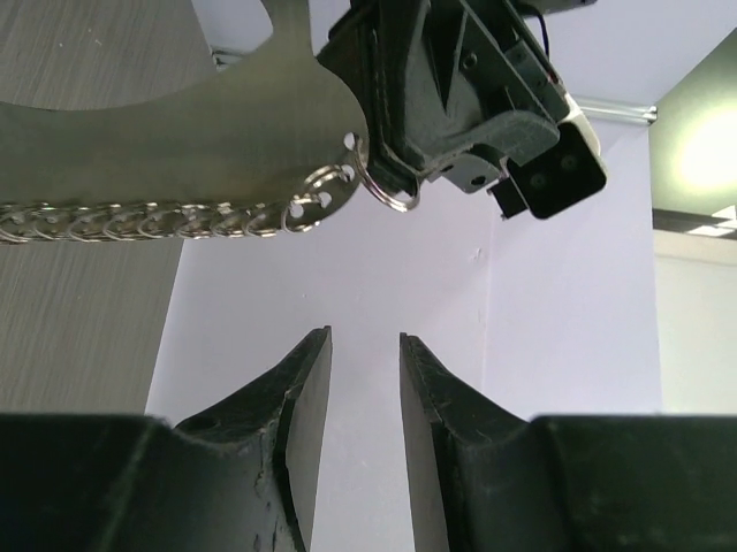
What's the range from the camera to point [240, 422]? A rough figure will do. Reply in plain English.

Point [240, 422] sits 7 centimetres from the camera.

ok so point [76, 40] and point [334, 386], which one is further away from the camera in this shot
Reply in plain English.

Between point [334, 386] and point [76, 40], the one that lies farther from the camera is point [334, 386].

If you stretched a string from point [76, 40] straight to point [404, 248], how long would it be? A rough figure will do. Reply in plain English.

The estimated distance from point [404, 248] to point [76, 40] is 59 centimetres.

More than 17 centimetres between the camera and point [2, 288]?

Yes

